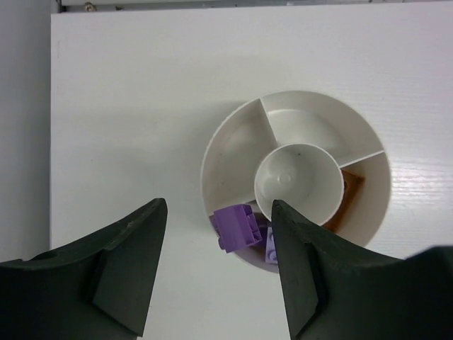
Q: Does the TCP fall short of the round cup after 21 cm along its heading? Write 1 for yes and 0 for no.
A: 0
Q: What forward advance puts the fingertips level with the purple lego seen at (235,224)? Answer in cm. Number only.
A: 1.5
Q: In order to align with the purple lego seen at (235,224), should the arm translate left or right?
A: right
